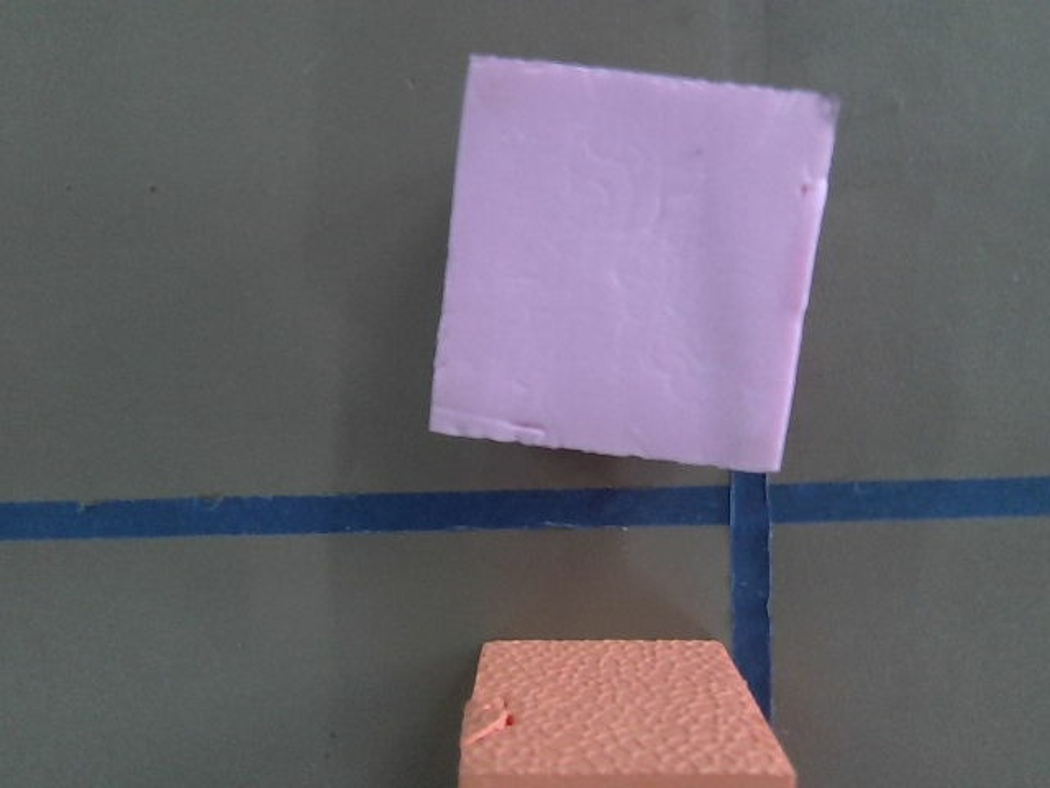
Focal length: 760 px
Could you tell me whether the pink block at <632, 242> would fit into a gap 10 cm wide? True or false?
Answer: true
